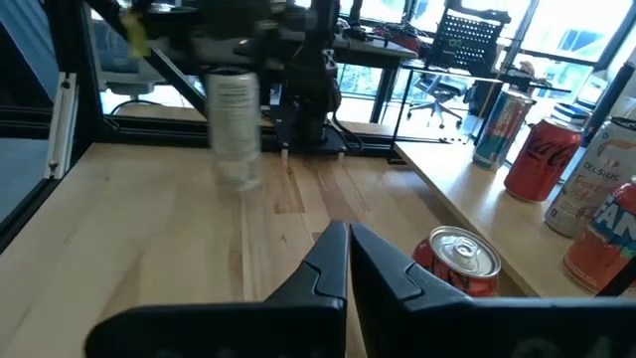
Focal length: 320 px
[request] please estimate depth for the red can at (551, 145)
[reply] ~45.3 centimeters
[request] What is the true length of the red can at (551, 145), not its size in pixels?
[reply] ~12.3 centimeters
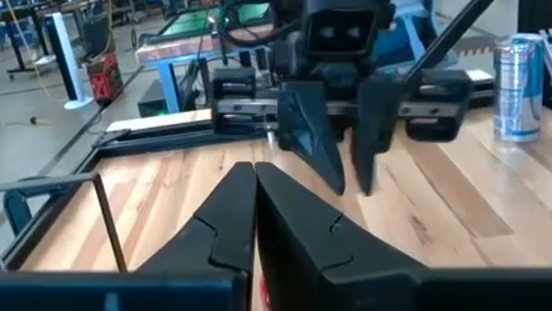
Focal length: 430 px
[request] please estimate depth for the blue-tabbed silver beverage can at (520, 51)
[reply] ~52.3 centimeters
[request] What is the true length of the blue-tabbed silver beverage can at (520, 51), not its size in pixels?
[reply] ~13.9 centimeters
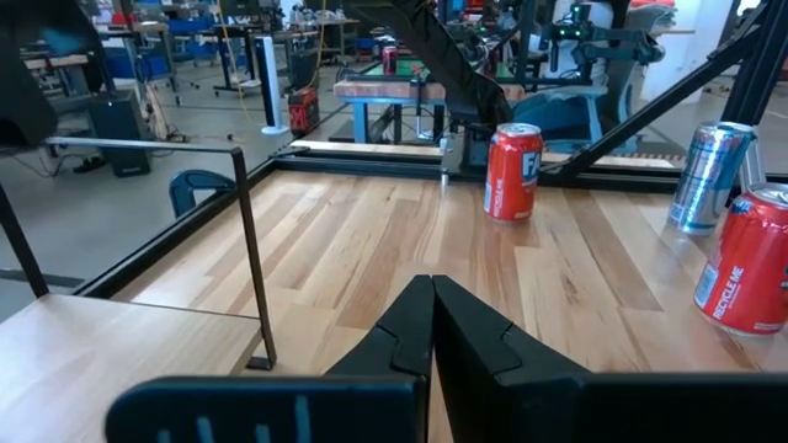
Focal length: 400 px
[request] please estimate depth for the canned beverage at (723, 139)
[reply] ~45.2 centimeters
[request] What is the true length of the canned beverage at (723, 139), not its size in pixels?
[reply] ~13.7 centimeters
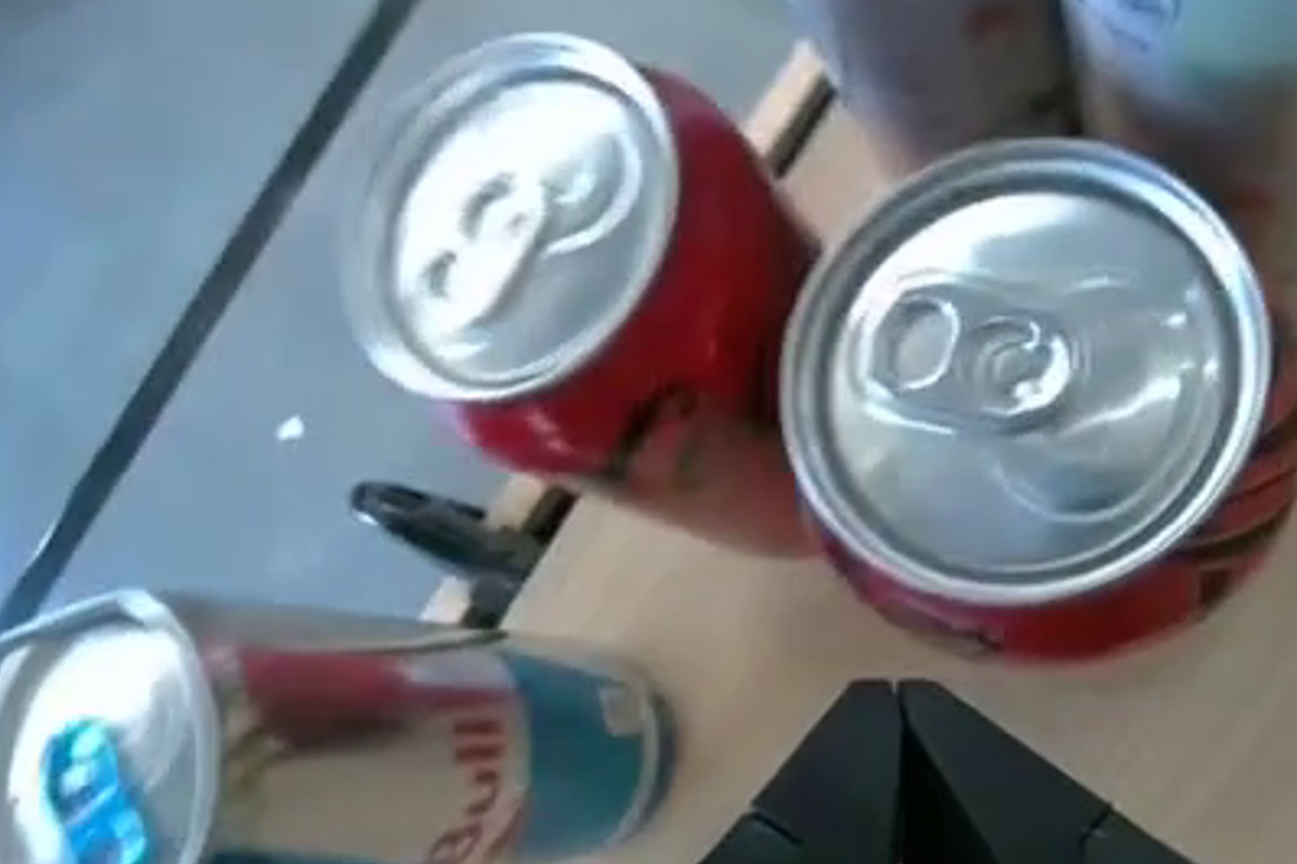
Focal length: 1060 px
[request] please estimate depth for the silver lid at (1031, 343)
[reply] ~11.4 centimeters
